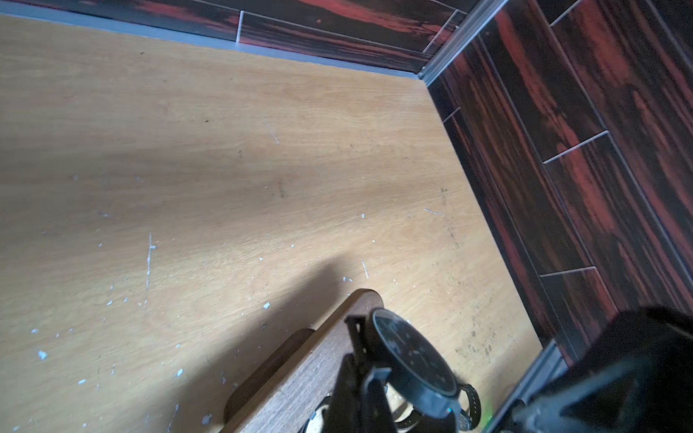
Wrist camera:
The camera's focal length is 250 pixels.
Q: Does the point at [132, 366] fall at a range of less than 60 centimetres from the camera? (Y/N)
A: Y
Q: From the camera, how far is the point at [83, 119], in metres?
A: It's 0.303 metres away.
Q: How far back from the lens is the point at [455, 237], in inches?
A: I'd estimate 21.6 inches.
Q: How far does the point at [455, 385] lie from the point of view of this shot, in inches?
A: Roughly 3.7 inches from the viewpoint.
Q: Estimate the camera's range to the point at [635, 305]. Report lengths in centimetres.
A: 46.7 centimetres, roughly.
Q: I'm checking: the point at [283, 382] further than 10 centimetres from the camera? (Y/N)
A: Y
